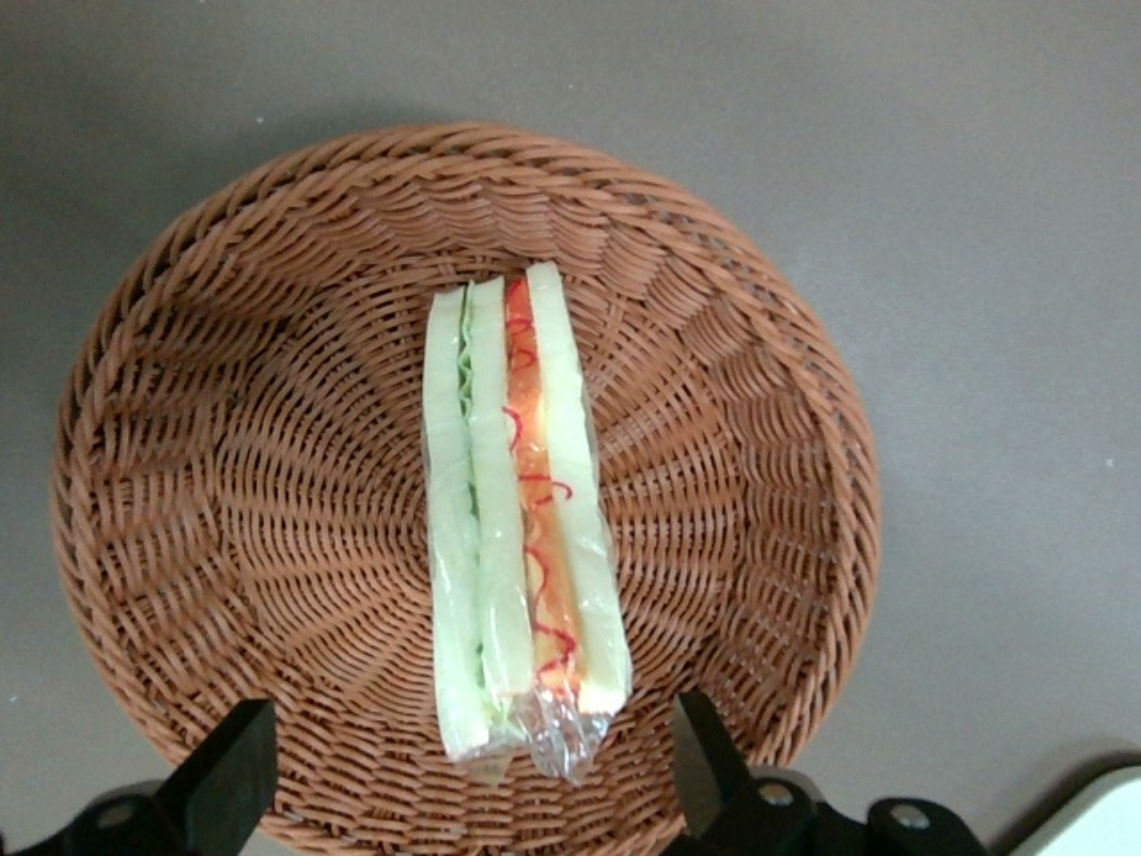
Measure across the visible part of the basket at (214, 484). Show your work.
Actual size ≈ 28.5 cm
Edges: (52, 490), (878, 490)
Apparent size = 878 - 52 = 826 px
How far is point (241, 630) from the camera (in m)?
0.295
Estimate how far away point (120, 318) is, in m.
0.222
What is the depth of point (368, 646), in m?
0.299
